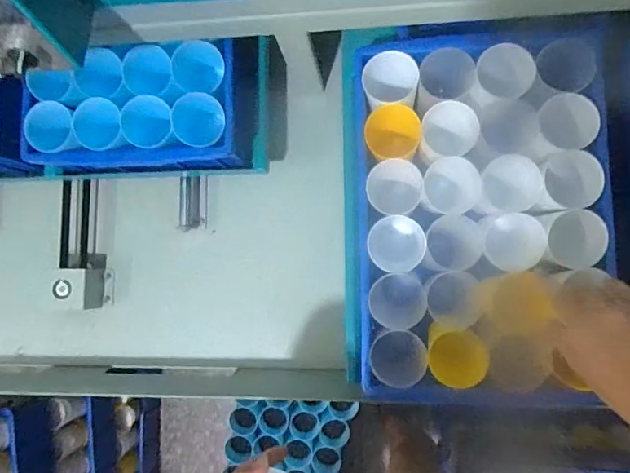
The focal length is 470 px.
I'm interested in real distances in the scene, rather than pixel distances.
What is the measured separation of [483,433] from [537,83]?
2.230 ft

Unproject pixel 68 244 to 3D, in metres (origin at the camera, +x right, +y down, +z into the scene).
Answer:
(-0.387, 0.012, 0.750)

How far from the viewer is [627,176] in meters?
0.517

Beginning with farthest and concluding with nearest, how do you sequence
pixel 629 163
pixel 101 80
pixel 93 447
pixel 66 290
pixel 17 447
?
pixel 93 447
pixel 17 447
pixel 66 290
pixel 101 80
pixel 629 163

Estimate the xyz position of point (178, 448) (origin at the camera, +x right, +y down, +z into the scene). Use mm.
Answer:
(-368, 571, 1279)

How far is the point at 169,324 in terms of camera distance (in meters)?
0.786

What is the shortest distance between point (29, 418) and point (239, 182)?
627mm

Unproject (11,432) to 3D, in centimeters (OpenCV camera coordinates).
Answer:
(-55.9, 36.1, 87.8)

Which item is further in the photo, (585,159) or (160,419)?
(160,419)

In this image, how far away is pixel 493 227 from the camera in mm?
618

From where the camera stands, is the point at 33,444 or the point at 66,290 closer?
the point at 66,290

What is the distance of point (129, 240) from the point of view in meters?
0.768

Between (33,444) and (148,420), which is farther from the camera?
(148,420)

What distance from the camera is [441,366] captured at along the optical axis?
517mm

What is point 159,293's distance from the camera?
2.562 ft

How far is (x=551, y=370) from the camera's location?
1.626 feet

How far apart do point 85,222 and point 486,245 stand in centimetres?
60.9

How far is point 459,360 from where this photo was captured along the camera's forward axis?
0.520 metres

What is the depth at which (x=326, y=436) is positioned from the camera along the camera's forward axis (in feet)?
3.332

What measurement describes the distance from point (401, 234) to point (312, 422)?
0.602 m

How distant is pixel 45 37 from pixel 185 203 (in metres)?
0.313

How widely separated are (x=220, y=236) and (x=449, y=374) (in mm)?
445

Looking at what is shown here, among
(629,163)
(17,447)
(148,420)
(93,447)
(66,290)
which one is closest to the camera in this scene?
(629,163)
